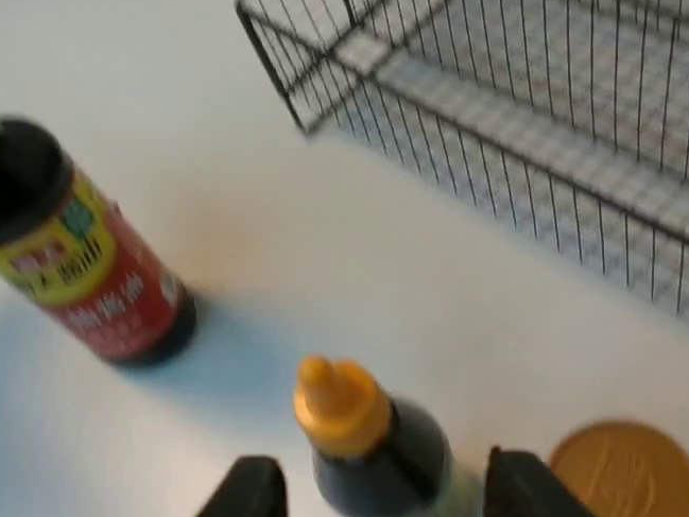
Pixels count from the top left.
### What depth does the camera see the spot at pixel [109, 436] at? [centimeters] Answer in JSON.
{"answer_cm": 54.7}

### The spot at pixel [414, 476] is it farther from camera than the spot at pixel [62, 238]? Answer in JSON.
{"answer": false}

### Which one is farther, camera-wise: the spot at pixel [522, 401] or the spot at pixel [471, 68]? Answer in JSON.
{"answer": "spot at pixel [471, 68]"}

### Checking: how far is the spot at pixel [451, 337] from my camera right now? [centimeters] Answer in JSON.
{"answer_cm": 52.7}

### What depth does the camera see the spot at pixel [652, 159] at? [centimeters] Answer in JSON.
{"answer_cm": 56.1}

